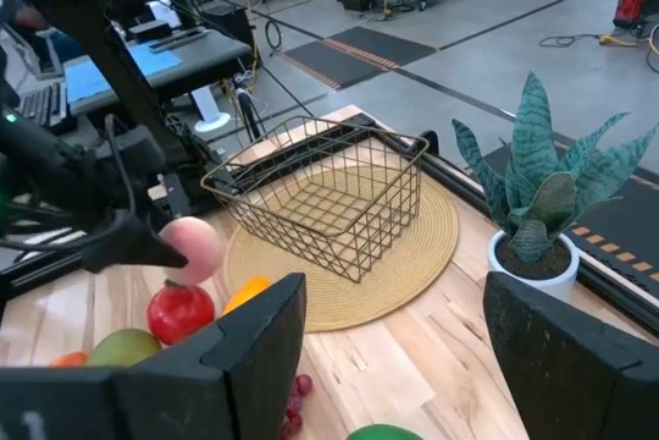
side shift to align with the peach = Left by 20.0cm
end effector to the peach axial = 30.8cm
